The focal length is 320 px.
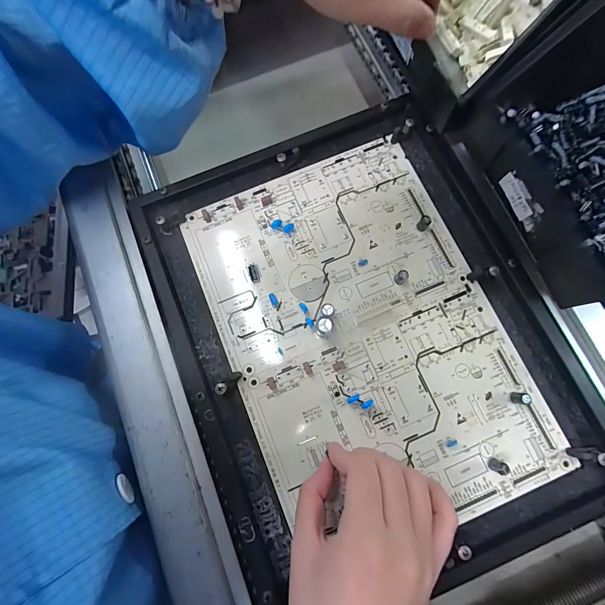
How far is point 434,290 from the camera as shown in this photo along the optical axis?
0.248m

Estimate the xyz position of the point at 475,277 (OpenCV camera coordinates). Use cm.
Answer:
(13.3, -1.9, 24.6)

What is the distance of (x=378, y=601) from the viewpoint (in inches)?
5.48

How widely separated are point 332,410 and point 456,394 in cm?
9.0

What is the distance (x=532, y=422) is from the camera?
226 mm

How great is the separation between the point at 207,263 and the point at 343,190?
127 mm

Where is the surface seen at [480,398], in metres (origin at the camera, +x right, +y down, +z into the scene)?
(0.128, 0.069, 0.230)

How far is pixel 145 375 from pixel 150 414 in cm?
2.8

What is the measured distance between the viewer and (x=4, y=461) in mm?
162

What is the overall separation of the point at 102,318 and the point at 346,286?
18.4 cm

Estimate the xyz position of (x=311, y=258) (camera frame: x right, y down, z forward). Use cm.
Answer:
(0.7, -3.5, 25.6)

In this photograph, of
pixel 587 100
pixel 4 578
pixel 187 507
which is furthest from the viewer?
pixel 587 100

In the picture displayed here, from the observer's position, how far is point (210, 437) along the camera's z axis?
0.760 ft

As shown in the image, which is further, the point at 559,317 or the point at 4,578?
the point at 559,317

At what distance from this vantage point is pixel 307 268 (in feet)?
0.837

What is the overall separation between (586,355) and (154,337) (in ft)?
1.042

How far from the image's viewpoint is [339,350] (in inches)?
9.45

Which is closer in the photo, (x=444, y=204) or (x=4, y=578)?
(x=4, y=578)

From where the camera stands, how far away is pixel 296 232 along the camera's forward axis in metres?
0.261

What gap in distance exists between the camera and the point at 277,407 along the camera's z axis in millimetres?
232

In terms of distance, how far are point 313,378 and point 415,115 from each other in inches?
9.29

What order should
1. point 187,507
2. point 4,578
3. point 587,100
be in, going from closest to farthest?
point 4,578
point 187,507
point 587,100
